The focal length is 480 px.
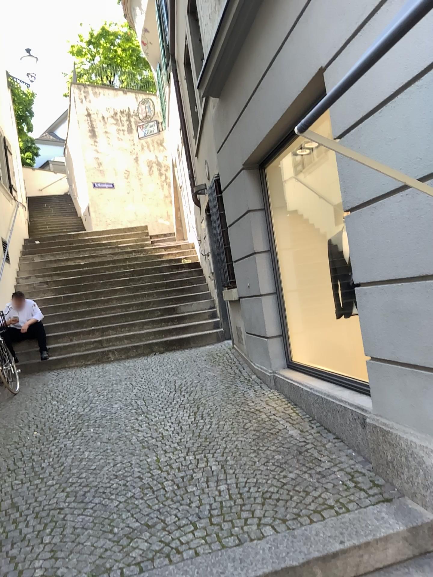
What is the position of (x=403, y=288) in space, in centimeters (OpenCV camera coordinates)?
(85, 1, 221)

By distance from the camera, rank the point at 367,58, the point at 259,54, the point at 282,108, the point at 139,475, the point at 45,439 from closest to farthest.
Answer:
the point at 367,58 < the point at 139,475 < the point at 282,108 < the point at 259,54 < the point at 45,439

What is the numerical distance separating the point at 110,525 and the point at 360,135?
2.35 meters

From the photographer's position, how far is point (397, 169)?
2.11m

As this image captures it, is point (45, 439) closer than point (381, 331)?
No

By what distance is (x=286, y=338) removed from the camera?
4.50 m

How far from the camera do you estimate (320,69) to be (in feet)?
8.94

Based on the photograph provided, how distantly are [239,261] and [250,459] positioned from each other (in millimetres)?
2192

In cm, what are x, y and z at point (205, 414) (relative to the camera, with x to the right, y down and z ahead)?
(-10, 107, 404)

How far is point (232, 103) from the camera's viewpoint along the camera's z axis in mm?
4516

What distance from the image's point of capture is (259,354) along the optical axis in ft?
16.1

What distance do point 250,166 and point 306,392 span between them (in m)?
2.06

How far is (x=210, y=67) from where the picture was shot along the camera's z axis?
4.46 meters

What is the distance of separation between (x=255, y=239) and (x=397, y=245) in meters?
2.38

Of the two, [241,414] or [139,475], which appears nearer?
[139,475]

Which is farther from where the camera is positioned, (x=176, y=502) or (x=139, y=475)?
(x=139, y=475)

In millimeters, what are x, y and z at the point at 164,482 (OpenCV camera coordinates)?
(-315, 1171, 2885)

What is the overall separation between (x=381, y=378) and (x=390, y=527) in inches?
27.5

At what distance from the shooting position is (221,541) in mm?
2201

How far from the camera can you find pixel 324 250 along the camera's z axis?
465cm

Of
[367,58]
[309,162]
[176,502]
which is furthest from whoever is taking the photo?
[309,162]

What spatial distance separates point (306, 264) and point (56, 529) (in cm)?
307

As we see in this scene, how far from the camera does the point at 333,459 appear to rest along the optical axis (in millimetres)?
2873
